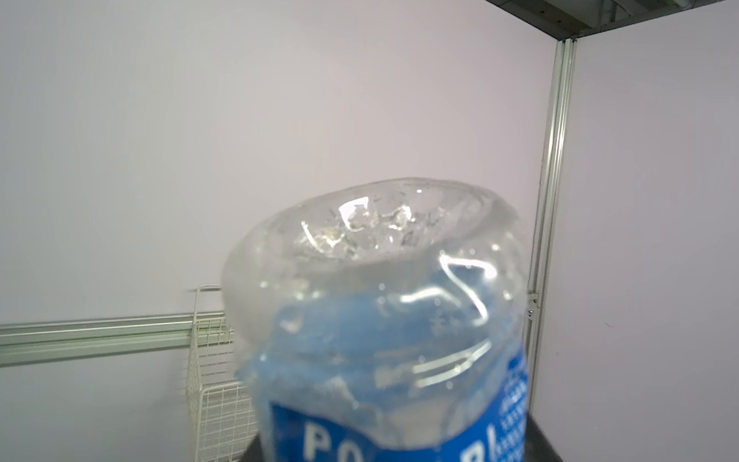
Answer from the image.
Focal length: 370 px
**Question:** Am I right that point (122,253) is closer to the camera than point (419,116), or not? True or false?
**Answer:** True

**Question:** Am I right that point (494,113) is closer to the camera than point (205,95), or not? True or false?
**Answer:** False

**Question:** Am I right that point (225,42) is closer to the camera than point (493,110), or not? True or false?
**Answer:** True

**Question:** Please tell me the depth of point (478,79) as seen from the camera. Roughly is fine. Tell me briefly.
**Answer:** 69 cm.

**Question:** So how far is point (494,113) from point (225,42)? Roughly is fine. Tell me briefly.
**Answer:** Looks like 50 cm.

